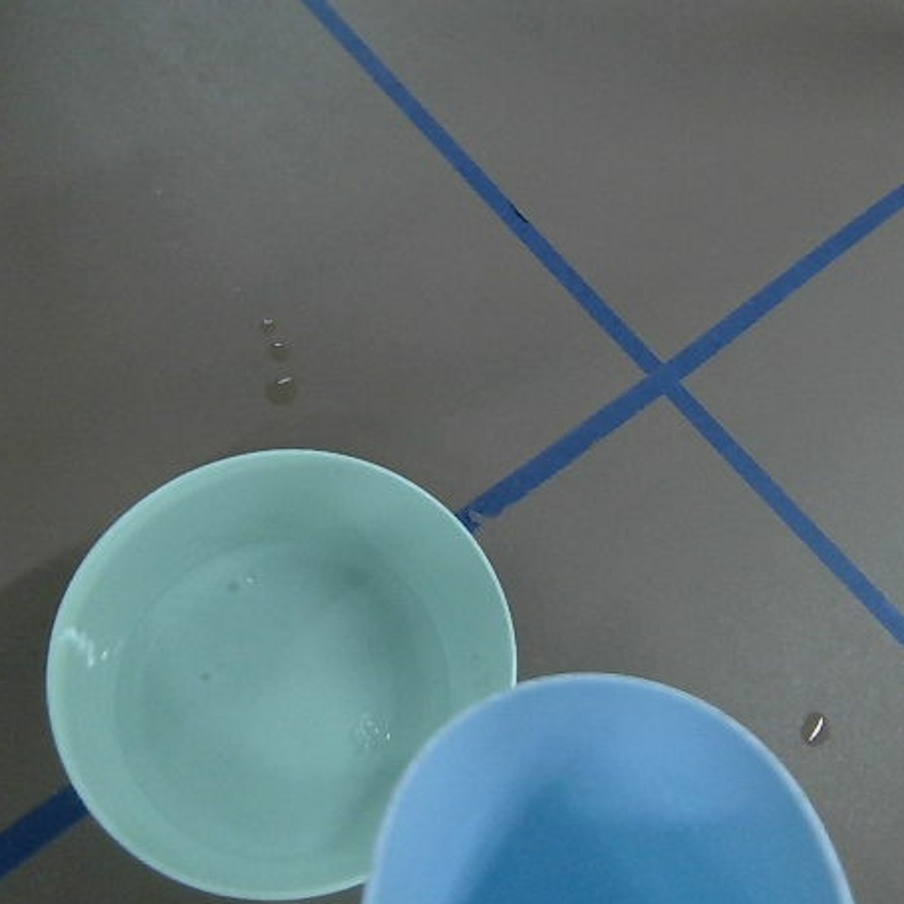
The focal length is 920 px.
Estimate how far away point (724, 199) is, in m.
0.43
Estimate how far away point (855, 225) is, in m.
0.44
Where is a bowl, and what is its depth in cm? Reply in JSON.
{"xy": [271, 630], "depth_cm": 28.2}
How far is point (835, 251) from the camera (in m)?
0.43
